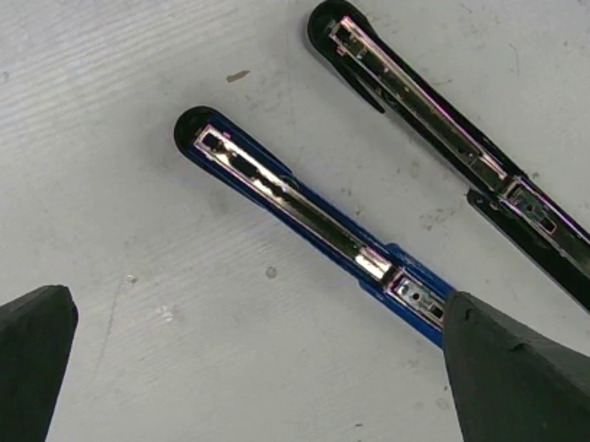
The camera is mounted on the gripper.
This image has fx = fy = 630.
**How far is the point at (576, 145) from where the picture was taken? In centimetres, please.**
38 centimetres

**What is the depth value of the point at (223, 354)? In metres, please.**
0.36 metres

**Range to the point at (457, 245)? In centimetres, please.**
38 centimetres

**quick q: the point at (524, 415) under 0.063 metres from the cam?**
No

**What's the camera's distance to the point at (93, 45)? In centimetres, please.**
31 centimetres

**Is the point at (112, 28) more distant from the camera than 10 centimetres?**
Yes

